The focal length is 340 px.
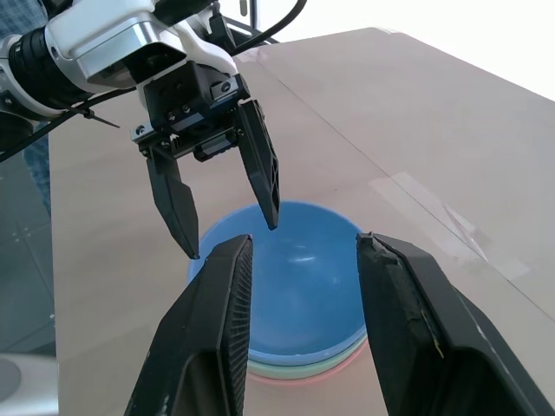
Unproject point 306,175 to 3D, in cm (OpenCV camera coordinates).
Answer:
(4.2, -4.0, 42.9)

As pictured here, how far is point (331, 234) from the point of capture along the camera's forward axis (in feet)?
0.90

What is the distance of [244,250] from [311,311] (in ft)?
0.66

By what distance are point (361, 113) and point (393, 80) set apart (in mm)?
147

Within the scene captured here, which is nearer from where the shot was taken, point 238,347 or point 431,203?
point 238,347

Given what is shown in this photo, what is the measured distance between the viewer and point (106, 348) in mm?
276

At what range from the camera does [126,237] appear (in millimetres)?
359

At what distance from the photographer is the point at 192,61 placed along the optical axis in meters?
0.18

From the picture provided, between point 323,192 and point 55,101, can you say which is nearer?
point 55,101

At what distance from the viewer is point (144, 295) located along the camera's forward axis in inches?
12.23

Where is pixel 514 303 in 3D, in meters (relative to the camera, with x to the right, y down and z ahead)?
(0.218, 0.087, 0.305)

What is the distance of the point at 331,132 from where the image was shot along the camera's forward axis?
50.0 centimetres

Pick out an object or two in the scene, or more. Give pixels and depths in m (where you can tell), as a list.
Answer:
- green bowl (286, 368): 0.203 m
- pink bowl (305, 381)

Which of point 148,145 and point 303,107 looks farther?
point 303,107

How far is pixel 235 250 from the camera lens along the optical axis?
83 millimetres

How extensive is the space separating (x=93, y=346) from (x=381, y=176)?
355 millimetres

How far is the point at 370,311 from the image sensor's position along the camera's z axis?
0.275 ft

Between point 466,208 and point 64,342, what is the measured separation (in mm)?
422
